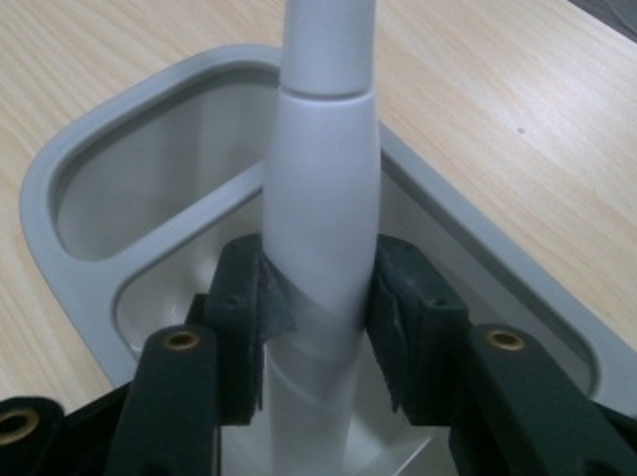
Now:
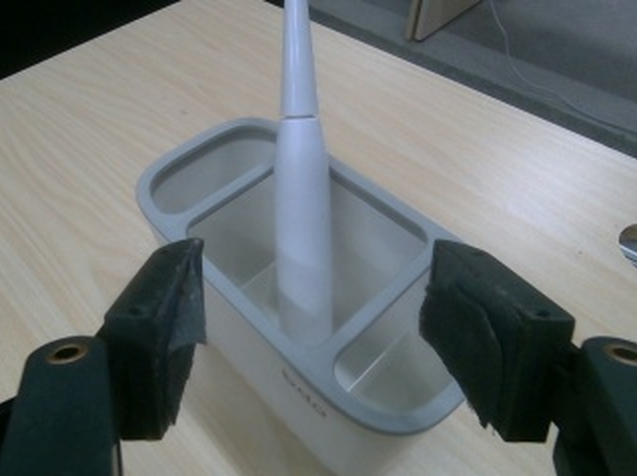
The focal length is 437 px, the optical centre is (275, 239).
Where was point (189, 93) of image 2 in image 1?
out of view
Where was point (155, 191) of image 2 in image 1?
[64, 191]
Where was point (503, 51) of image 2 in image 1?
out of view
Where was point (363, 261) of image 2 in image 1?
hidden
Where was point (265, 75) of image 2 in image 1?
out of view
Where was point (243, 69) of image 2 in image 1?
out of view
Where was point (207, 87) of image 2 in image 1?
out of view
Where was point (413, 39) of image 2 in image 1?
out of view
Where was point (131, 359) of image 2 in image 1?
on the gripper
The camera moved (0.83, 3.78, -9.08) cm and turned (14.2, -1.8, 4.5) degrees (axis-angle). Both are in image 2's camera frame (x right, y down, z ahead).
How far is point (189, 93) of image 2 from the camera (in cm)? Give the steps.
Match in image 1: out of view, so can't triangulate
Depth by eye ≈ 41.6 cm
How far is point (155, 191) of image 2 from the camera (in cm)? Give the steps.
Match in image 1: (64, 191)
Lens distortion: small
Corrected for the turn = (64, 191) rotated by (-14.2, 1.8, -4.5) degrees = (80, 316)
Disparity in y = 316 − 191 = 125 px
Pixels from centre = 316 − 239 = 77 px
Depth = (focal length × move down − pixels from centre × move ahead) ÷ disparity = (437 × 3.78 − 77 × (-9.08)) ÷ 125 = (1651.86 − (-699.16)) ÷ 125 = 2351.02 ÷ 125 = 18.8 cm
